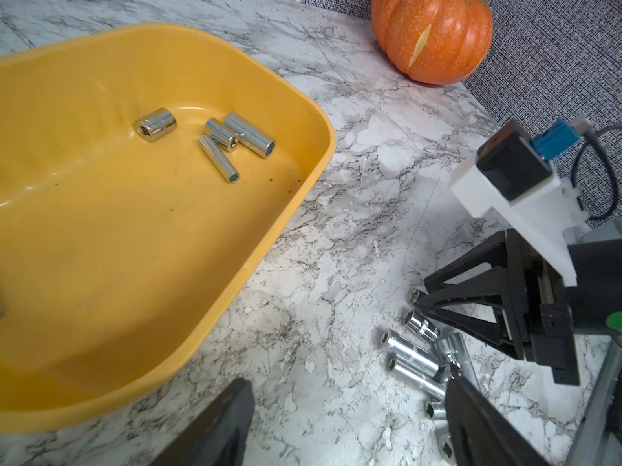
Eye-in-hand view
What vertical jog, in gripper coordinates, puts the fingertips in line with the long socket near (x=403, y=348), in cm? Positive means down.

+7.0

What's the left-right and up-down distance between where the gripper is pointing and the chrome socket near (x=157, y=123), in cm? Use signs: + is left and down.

[+14.4, -7.1]

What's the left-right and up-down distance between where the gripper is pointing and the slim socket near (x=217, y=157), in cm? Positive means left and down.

[+10.2, -4.7]

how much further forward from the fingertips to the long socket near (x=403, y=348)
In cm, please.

7.9

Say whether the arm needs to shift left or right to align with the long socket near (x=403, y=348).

right

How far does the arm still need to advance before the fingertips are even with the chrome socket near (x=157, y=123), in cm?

15.6

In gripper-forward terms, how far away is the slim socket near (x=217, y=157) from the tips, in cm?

15.5

